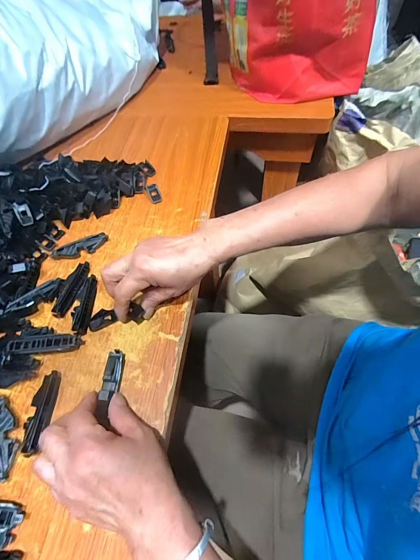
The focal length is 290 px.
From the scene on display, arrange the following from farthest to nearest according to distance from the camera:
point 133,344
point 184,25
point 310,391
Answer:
1. point 184,25
2. point 310,391
3. point 133,344

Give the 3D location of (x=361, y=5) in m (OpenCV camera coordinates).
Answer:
(0.245, -0.442, 0.468)

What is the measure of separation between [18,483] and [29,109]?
0.504 meters

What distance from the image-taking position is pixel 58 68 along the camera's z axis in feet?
1.494

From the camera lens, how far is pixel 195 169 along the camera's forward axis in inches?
19.36

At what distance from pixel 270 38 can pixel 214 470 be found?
0.675 m

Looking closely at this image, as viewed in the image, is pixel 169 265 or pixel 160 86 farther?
pixel 160 86

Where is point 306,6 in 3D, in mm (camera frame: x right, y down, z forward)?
(151, -431, 456)

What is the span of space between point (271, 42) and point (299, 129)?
15.1 centimetres

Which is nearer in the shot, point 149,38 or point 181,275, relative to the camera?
point 181,275

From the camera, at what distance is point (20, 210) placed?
16.81 inches

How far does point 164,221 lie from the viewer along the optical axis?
44.5 centimetres

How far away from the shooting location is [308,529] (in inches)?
12.49

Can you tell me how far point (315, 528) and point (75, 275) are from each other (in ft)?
1.353

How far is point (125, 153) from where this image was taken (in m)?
0.554

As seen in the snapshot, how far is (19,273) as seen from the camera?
37.8 centimetres

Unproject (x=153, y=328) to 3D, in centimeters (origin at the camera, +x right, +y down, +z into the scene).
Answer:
(-7.0, 6.0, 35.8)

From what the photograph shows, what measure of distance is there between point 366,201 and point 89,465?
358mm

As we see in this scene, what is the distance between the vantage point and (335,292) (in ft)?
1.824

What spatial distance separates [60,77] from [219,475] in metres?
0.625

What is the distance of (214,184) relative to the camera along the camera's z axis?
0.473 meters

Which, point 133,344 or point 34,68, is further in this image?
point 34,68

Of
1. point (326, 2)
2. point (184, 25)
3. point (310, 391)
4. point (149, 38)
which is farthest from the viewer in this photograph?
point (184, 25)
